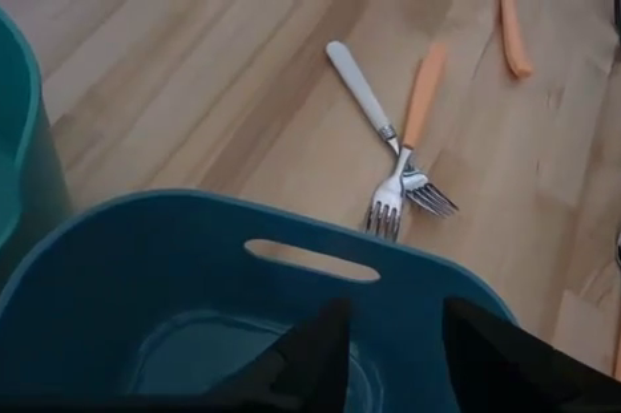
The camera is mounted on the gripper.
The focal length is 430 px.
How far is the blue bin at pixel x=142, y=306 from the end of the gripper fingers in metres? 0.159 meters
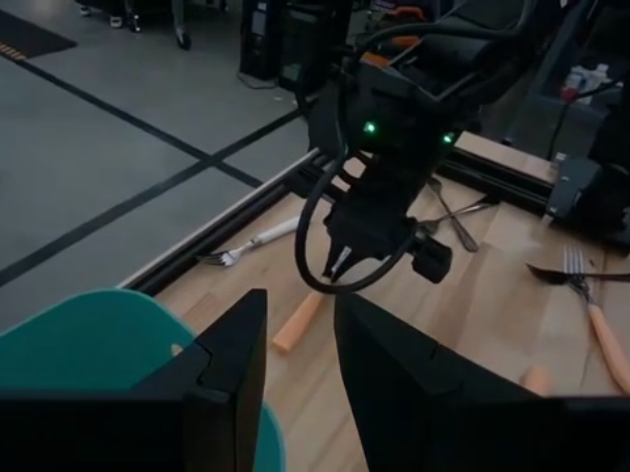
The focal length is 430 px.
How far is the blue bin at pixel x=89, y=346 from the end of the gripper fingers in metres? 0.232 meters
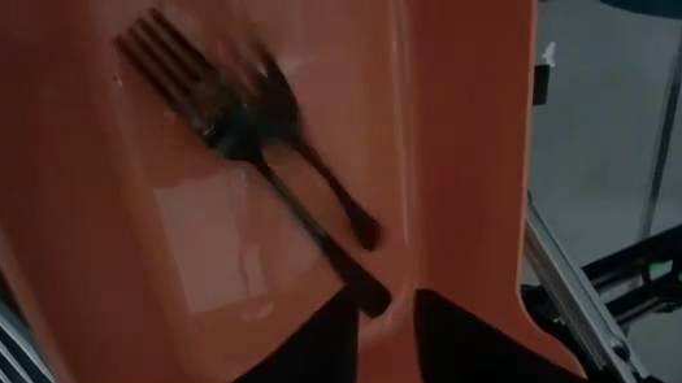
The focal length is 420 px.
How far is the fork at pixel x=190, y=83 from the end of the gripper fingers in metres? 0.144 meters
